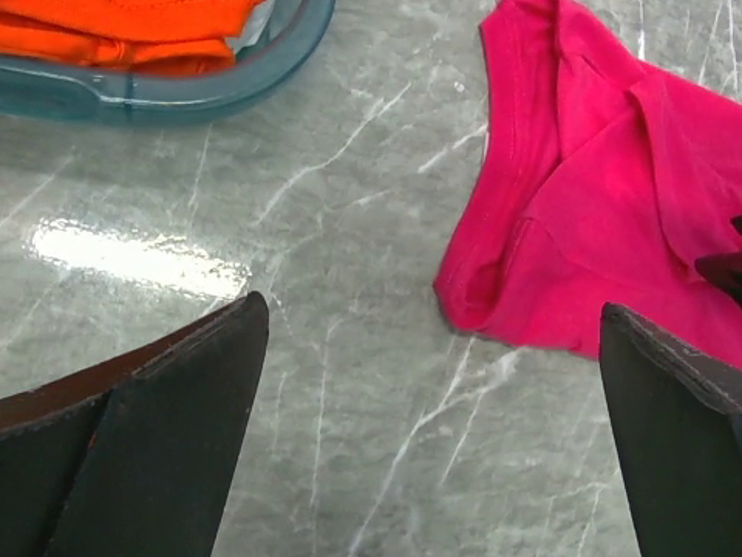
To be in line with the cloth at (620, 167), the fingertips should slide 4.7 inches right.
The cloth at (620, 167) lies ahead of the gripper tips, along the gripper axis, by 9.1 inches.
